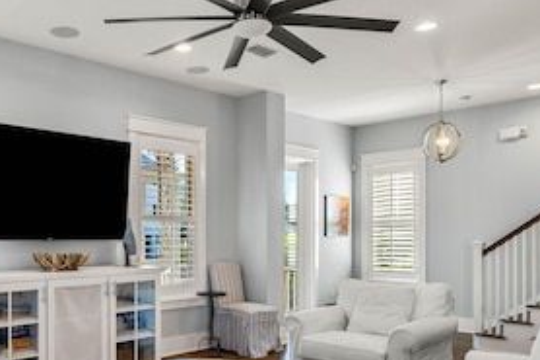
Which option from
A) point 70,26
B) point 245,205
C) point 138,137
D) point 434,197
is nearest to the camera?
point 70,26

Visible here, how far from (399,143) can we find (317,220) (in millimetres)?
1575

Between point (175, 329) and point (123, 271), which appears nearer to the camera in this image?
point (123, 271)

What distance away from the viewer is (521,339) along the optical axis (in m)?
6.11

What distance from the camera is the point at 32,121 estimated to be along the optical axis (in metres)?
4.39

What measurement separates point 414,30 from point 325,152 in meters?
3.52

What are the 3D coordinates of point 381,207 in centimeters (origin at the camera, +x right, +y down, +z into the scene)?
(154, 44, 838)

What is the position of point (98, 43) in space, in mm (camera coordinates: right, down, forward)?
(-1469, -1138, 4540)

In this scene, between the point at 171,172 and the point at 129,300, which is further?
the point at 171,172

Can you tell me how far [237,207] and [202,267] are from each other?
2.86 feet

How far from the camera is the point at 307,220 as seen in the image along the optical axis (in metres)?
7.87

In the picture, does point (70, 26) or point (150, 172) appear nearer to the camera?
point (70, 26)

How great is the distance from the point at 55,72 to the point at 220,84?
191 centimetres

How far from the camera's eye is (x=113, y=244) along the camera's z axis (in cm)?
496

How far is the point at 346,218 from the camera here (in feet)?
27.7

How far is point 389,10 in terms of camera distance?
14.1ft

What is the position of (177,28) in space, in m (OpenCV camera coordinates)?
(-0.75, -1.16, 4.33)

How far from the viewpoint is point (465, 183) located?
7.75m

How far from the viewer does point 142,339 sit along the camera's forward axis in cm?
461

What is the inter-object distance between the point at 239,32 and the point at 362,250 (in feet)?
19.8

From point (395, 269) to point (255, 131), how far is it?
10.7 feet

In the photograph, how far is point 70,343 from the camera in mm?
3941

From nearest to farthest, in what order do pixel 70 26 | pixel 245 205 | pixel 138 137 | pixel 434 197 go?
pixel 70 26
pixel 138 137
pixel 245 205
pixel 434 197
